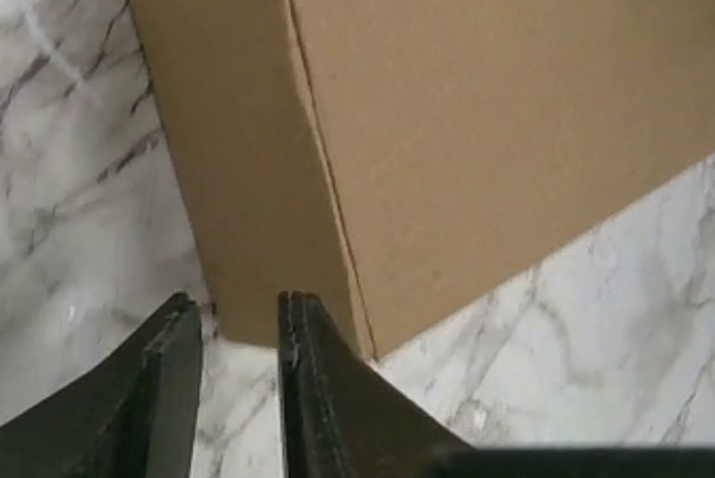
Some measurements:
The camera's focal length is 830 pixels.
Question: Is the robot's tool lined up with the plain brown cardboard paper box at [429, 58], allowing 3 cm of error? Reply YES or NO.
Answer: NO

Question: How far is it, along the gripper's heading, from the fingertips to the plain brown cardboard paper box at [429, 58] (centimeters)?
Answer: 4.5 cm

